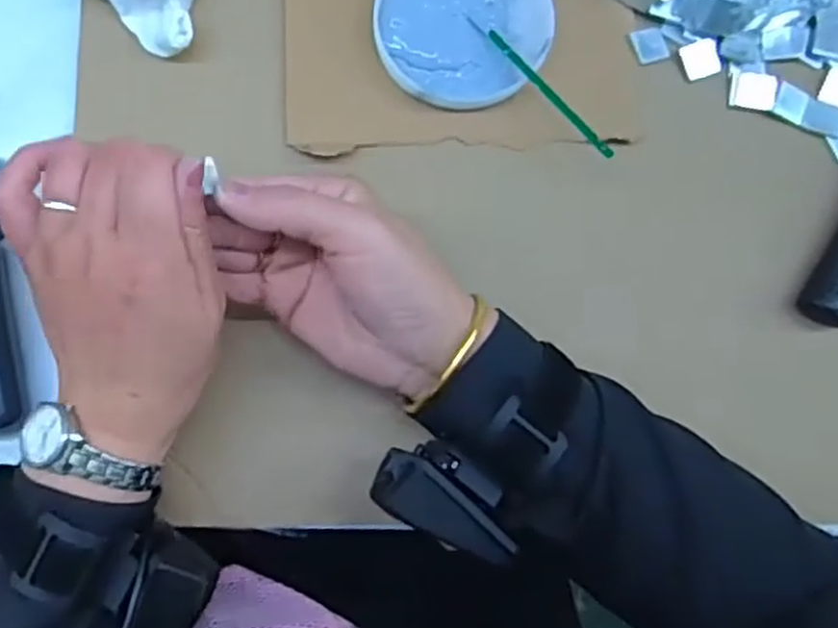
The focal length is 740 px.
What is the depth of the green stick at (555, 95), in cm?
40.7
